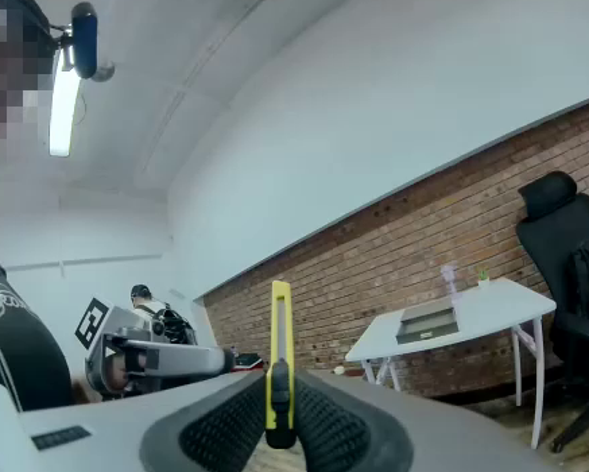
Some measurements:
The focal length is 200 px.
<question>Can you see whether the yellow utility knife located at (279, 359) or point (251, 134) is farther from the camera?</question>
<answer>point (251, 134)</answer>
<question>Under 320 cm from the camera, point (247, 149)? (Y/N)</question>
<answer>Y</answer>
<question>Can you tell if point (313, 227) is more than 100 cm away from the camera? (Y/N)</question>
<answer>Y</answer>
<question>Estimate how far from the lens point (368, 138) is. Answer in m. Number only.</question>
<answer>1.161</answer>
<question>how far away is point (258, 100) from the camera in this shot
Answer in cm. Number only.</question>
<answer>169.5</answer>
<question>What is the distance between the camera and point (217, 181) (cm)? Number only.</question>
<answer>195.5</answer>
